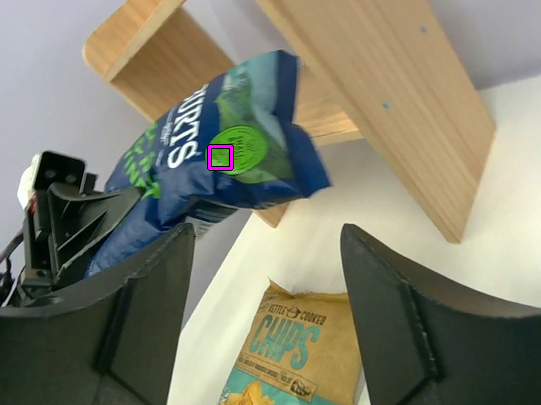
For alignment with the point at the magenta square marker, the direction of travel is left.
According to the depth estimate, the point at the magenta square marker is 7.0 inches from the camera.
